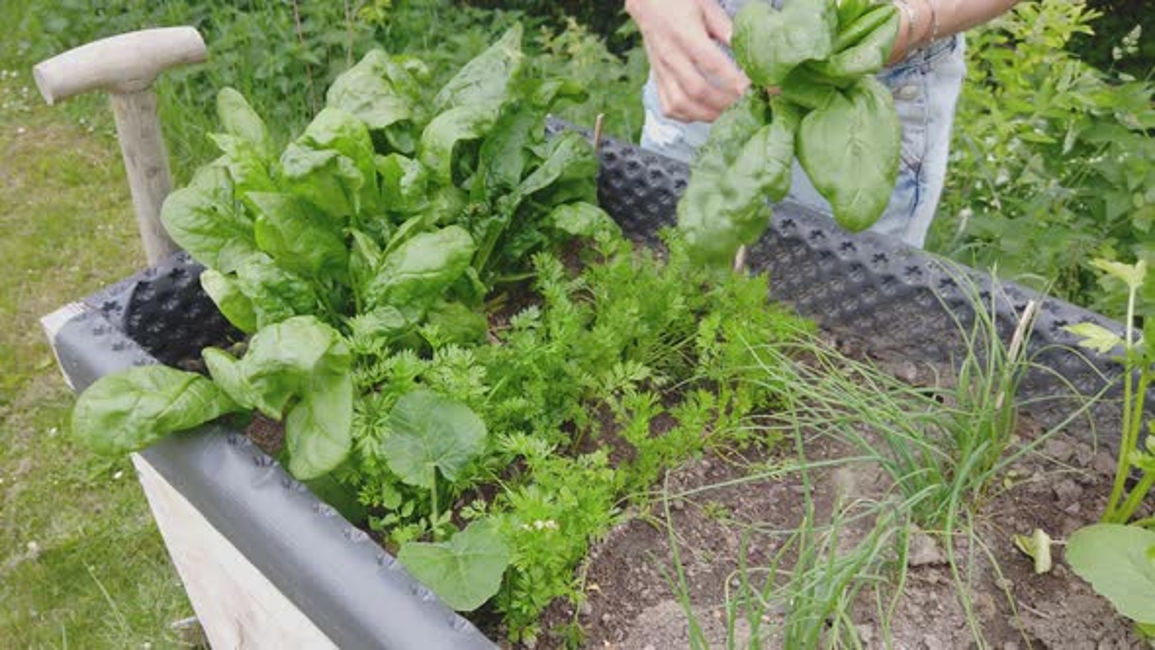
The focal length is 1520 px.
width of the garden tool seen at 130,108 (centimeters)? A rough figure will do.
14
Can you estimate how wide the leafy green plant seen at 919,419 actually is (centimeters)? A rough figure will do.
23
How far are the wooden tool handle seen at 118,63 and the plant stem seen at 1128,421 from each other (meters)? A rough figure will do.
0.86
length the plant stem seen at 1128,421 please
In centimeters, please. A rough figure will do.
18
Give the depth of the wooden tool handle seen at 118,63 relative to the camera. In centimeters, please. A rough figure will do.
124
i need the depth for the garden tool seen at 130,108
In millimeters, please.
1282
